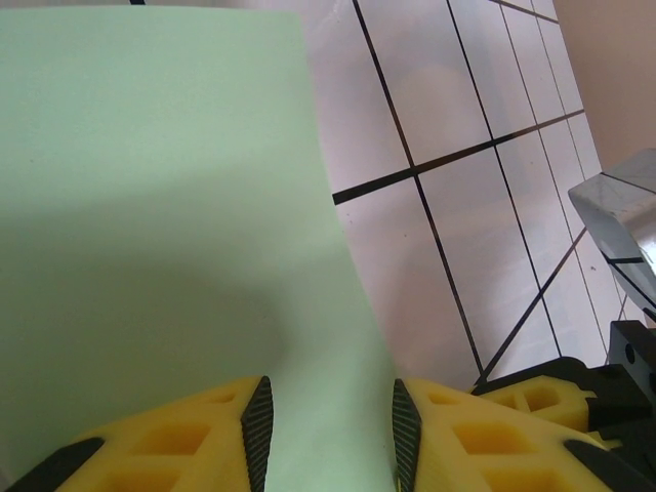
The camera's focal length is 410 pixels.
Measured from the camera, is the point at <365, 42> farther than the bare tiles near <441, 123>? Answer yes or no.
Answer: No
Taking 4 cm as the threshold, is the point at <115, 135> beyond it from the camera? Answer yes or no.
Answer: Yes
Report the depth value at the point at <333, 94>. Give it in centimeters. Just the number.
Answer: 14.9
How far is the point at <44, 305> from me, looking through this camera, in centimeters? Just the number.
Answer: 7.7
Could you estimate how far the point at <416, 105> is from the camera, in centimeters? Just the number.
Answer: 19.0
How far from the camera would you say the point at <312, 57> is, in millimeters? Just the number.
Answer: 144
